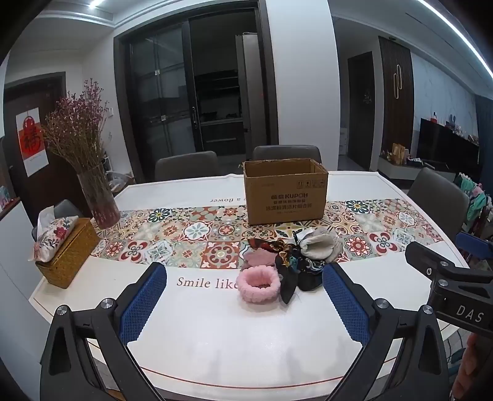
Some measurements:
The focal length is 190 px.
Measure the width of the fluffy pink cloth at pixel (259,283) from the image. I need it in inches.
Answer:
3.1in.
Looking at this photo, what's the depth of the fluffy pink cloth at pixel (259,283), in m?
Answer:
0.357m.
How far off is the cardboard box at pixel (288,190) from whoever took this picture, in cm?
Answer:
49.7cm.
